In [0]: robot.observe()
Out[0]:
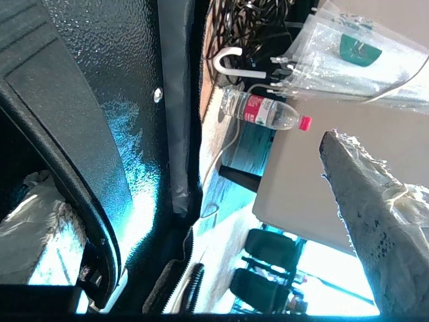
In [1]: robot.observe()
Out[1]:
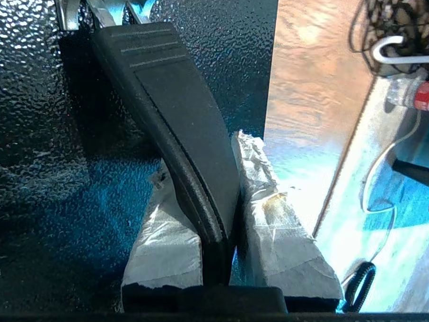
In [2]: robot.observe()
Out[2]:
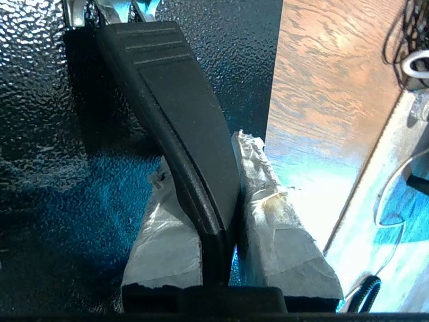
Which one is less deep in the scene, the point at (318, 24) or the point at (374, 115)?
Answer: point at (318, 24)
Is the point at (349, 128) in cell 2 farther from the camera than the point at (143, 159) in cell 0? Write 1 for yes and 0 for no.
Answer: 1
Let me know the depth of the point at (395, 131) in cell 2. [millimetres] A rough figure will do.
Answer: 802
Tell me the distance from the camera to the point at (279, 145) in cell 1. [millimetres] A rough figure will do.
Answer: 638
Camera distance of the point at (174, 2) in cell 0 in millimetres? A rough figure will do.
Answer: 330
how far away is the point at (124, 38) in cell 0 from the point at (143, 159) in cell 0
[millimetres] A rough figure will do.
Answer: 151
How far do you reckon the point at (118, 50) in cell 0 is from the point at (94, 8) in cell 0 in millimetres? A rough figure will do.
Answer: 46
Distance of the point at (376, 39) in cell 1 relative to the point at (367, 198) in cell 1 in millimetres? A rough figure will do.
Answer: 433
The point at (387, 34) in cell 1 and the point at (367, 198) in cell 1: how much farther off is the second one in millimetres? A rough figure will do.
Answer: 199
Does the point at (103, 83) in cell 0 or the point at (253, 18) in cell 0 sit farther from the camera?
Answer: point at (253, 18) in cell 0
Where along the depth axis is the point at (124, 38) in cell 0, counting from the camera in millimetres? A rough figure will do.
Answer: 294
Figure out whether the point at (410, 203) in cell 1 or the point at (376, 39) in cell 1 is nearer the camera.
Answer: point at (376, 39) in cell 1
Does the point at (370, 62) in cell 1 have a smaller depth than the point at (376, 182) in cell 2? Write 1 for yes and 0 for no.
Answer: 1
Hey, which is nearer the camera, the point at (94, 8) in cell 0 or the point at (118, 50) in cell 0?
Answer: point at (94, 8) in cell 0
